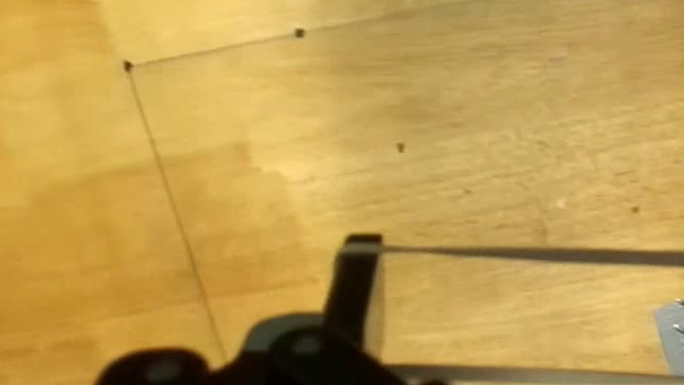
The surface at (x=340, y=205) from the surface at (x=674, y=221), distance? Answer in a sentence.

The distance from the surface at (x=340, y=205) to the surface at (x=674, y=221) is 20.2 cm.

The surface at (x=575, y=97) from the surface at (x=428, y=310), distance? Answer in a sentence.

The distance from the surface at (x=575, y=97) to the surface at (x=428, y=310) is 16.3 cm.

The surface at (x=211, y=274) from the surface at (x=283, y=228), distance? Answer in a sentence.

The distance from the surface at (x=211, y=274) to the surface at (x=283, y=228) is 5.7 cm.

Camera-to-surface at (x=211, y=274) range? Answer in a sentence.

In camera coordinates, the surface at (x=211, y=274) has a depth of 52.6 cm.

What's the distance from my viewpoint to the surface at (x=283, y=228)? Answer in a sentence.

The z-distance from the camera to the surface at (x=283, y=228) is 50.7 cm.

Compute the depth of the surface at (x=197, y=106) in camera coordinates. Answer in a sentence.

Measured from the camera, the surface at (x=197, y=106) is 48.9 cm away.

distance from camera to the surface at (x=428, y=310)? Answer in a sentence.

The distance between the lens and the surface at (x=428, y=310) is 51.1 cm.

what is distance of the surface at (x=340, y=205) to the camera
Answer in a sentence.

Relative to the camera, the surface at (x=340, y=205) sits at a depth of 49.6 cm.

